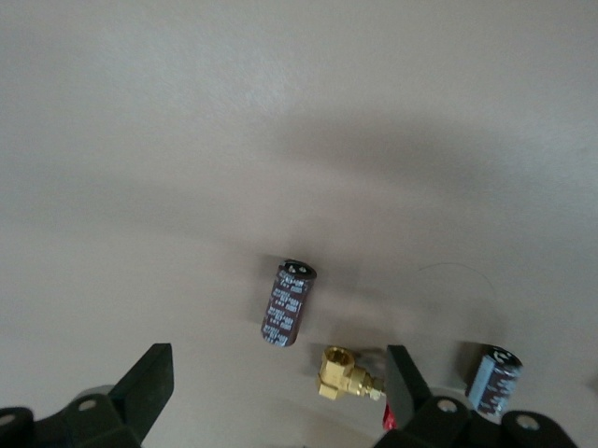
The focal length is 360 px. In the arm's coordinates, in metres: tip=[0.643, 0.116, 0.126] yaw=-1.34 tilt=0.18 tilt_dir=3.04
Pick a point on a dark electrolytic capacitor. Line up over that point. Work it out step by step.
Dark electrolytic capacitor: at (295, 277)
Going straight down, the gripper lands at: (295, 279)
Error right in the picture ≈ 0.000 m
Error up in the picture ≈ 0.001 m
Picture right, in the arm's axes = (cos(yaw), sin(yaw)) = (cos(-1.34), sin(-1.34)) = (0.229, -0.973)
Picture up, in the arm's axes = (-sin(yaw), cos(yaw)) = (0.973, 0.229)
Move = error right · picture right + error up · picture up = 0.000 · (0.229, -0.973) + 0.001 · (0.973, 0.229) = (0.001, 0.000) m
New position = tip + move = (0.643, 0.116) + (0.001, 0.000) = (0.644, 0.116) m
Length of the move = √(0.001² + 0.000²) = 0.001 m
Already lined up (within 0.02 m)? 0.001 < 0.02, so yes
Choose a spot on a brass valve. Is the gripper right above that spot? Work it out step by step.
Brass valve: at (341, 377)
Going straight down, the gripper lands at: (295, 279)
Error right in the picture ≈ 0.035 m
Error up in the picture ≈ -0.087 m
Picture right, in the arm's axes = (cos(yaw), sin(yaw)) = (cos(-1.34), sin(-1.34)) = (0.229, -0.973)
Picture up, in the arm's axes = (-sin(yaw), cos(yaw)) = (0.973, 0.229)
Move = error right · picture right + error up · picture up = 0.035 · (0.229, -0.973) + (-0.087) · (0.973, 0.229) = (-0.077, -0.054) m
New position = tip + move = (0.643, 0.116) + (-0.077, -0.054) = (0.566, 0.062) m
Length of the move = √((-0.077)² + (-0.054)²) = 0.094 m
Lined up (within 0.02 m)? 0.094 ≥ 0.02, so no
